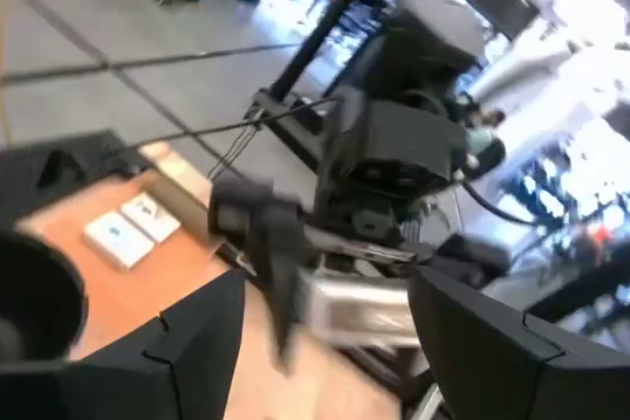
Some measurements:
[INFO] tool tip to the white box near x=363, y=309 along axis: 65 mm
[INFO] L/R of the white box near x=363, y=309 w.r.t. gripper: right
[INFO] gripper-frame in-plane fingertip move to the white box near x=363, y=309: right by 26 mm, then down by 54 mm
